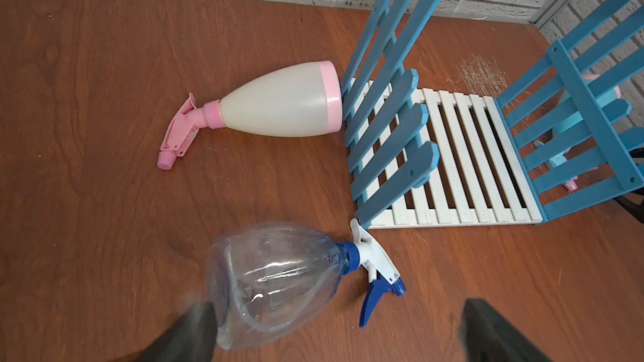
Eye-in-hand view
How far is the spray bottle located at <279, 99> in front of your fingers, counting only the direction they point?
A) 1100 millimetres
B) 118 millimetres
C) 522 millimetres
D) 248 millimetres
D
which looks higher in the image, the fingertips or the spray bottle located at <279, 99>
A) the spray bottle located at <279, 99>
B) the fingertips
A
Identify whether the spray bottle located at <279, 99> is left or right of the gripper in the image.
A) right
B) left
B
